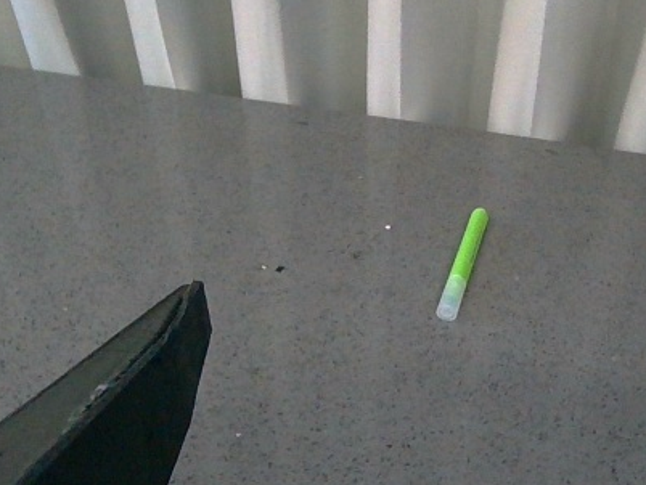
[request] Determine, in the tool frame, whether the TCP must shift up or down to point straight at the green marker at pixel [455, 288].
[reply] down
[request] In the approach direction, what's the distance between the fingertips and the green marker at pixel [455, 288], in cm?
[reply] 30.8
